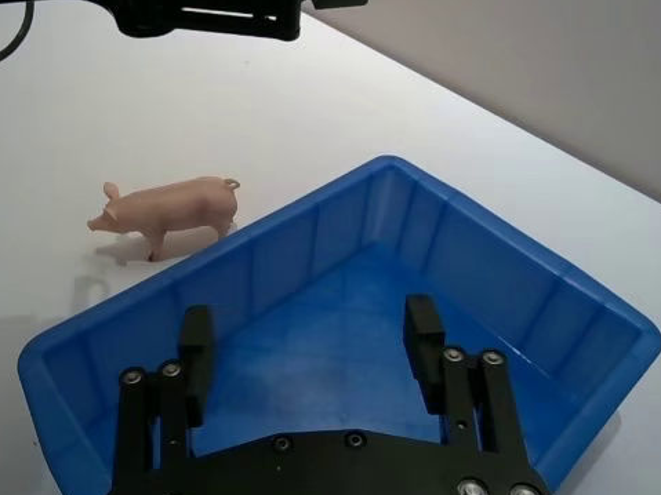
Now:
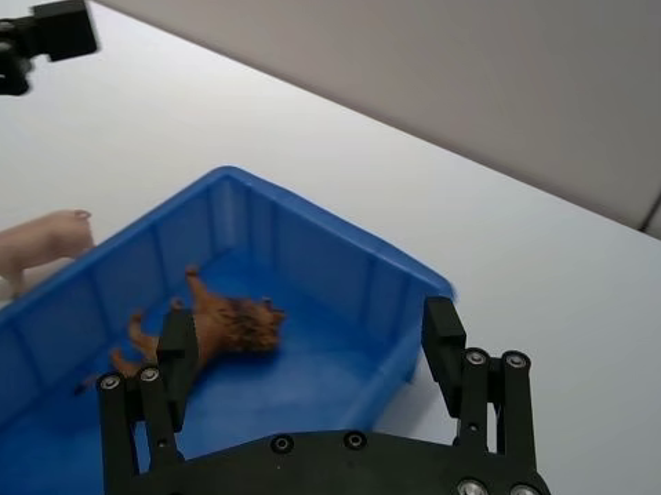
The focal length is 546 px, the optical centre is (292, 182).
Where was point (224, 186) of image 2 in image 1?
[386, 177]
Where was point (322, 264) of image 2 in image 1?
[487, 277]
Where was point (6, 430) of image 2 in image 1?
hidden
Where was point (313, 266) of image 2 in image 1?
[475, 278]
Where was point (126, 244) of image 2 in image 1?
[289, 223]
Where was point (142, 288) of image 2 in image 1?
[290, 272]
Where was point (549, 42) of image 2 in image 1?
out of view
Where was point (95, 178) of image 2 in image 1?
[231, 149]
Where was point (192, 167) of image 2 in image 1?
[329, 152]
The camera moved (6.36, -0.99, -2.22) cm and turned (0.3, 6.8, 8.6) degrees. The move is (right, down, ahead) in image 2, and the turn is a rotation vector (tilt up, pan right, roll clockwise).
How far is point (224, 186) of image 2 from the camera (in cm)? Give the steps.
Same point in image 1: (386, 177)
Lens distortion: small
With the camera's turn undone = (386, 177) rotated by (-0.3, -6.8, -8.6) degrees = (319, 171)
Disparity in x = 319 − 224 = 95 px
Pixels from centre = 319 − 292 = 27 px
Depth = (focal length × move right − pixels from centre × move ahead) ÷ disparity = (546 × 6.36 − 27 × (-2.22)) ÷ 95 = (3472.56 − (-59.94)) ÷ 95 = 3532.5 ÷ 95 = 37.2 cm
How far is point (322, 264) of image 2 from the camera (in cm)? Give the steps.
Same point in image 1: (487, 277)
Lens distortion: small
With the camera's turn undone = (487, 277) rotated by (-0.3, -6.8, -8.6) degrees = (429, 252)
Disparity in x = 429 − 322 = 107 px
Pixels from centre = 429 − 292 = 137 px
Depth = (focal length × move right − pixels from centre × move ahead) ÷ disparity = (546 × 6.36 − 137 × (-2.22)) ÷ 107 = (3472.56 − (-304.14)) ÷ 107 = 3776.7 ÷ 107 = 35.3 cm
